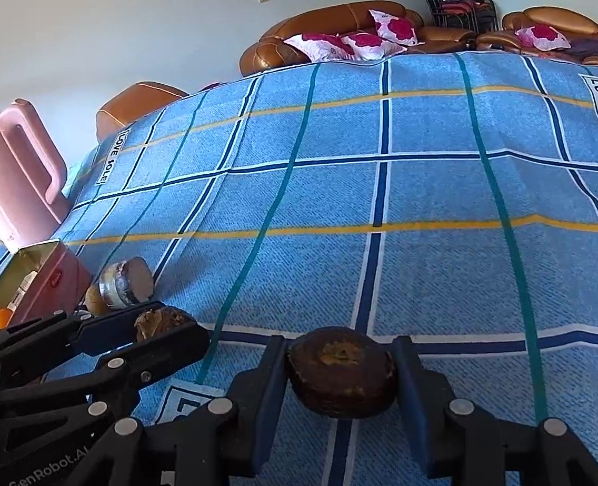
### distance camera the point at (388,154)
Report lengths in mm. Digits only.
243

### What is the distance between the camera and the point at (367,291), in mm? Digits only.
160

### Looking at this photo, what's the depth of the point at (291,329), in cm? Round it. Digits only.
16

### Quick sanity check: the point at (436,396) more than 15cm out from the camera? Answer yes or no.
No

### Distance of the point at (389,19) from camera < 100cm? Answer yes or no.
No

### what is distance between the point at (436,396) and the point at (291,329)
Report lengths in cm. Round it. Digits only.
9

